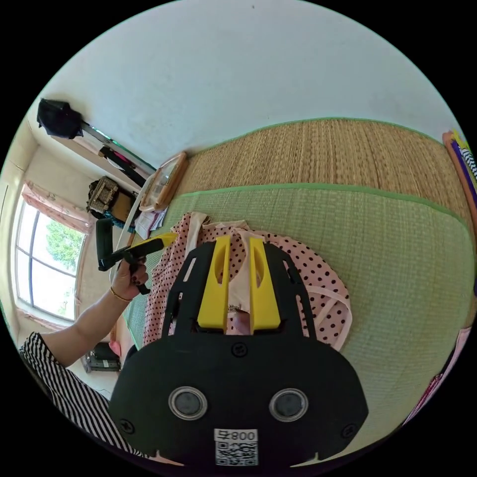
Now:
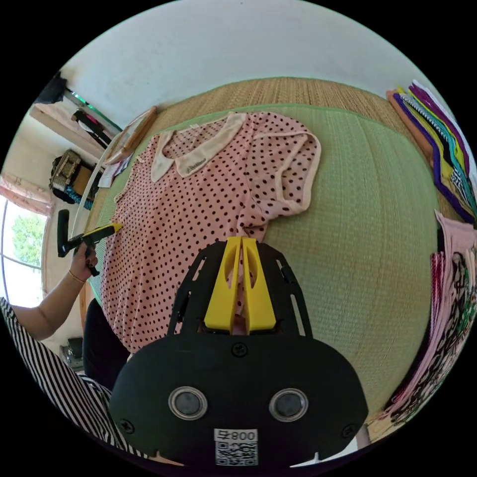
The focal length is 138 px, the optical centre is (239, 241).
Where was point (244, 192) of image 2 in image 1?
hidden
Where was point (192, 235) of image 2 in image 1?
hidden
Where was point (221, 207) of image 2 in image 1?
hidden
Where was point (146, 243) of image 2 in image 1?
hidden
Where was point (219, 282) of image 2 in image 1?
moved
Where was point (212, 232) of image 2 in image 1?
hidden
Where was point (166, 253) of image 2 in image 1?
hidden
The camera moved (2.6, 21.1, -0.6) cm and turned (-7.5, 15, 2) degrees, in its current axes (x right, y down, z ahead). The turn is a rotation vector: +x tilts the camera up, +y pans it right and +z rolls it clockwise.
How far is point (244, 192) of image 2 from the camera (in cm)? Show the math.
Same point in image 1: hidden, so can't triangulate
Depth: about 21.5 cm
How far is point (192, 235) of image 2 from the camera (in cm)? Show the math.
Same point in image 1: hidden, so can't triangulate
Depth: about 23.1 cm
